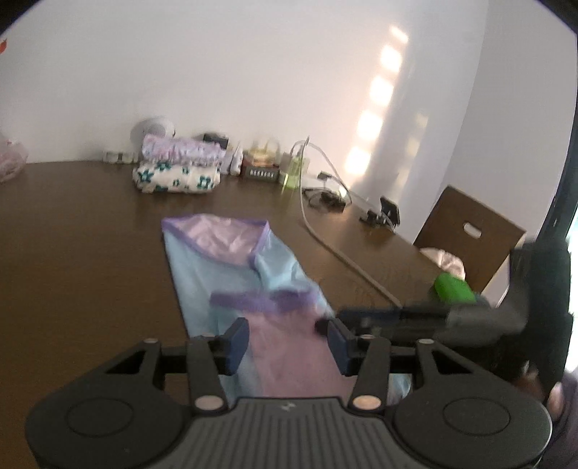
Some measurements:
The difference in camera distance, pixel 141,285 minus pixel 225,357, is 13.7 cm.
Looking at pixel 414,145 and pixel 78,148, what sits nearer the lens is pixel 78,148.
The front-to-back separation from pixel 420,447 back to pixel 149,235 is 27.4 cm.
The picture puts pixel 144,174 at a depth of 40.6 cm.
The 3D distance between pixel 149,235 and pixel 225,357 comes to 28.0 cm.
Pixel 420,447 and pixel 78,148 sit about 84.8 cm from each other.
